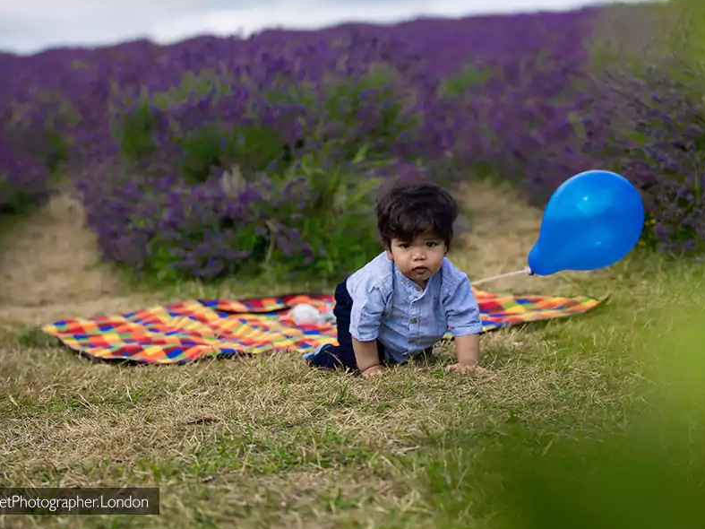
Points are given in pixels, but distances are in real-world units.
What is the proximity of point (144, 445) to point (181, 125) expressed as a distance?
3285mm

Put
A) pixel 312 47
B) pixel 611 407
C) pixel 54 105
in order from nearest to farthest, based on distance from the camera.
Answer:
pixel 611 407 → pixel 312 47 → pixel 54 105

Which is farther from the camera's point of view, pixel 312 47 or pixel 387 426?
pixel 312 47

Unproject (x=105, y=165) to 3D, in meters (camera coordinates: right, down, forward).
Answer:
(-1.76, -0.71, 5.85)

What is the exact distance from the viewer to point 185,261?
189 inches

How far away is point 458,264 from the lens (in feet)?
16.6

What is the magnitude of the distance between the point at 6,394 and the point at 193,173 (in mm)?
2603

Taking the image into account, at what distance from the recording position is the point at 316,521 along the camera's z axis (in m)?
1.75

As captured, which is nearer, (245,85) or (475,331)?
(475,331)

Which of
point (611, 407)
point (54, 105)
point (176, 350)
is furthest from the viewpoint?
point (54, 105)

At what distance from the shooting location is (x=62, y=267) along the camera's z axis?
5.45 meters

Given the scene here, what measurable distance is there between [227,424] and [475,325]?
964 mm

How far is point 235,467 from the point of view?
2049mm

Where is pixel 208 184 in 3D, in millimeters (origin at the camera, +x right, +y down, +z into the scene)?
(-878, -488, 4991)

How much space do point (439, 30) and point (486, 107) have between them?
4661 mm

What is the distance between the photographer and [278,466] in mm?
2044

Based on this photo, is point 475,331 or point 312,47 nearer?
point 475,331

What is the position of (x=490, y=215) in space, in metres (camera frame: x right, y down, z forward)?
(1.01, -0.36, 5.98)

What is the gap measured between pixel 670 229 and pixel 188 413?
2.98 m

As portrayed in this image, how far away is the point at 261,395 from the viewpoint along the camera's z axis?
2708 mm

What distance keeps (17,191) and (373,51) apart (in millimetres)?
2901

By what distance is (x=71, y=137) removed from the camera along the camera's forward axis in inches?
291

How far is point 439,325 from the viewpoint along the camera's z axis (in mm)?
2975
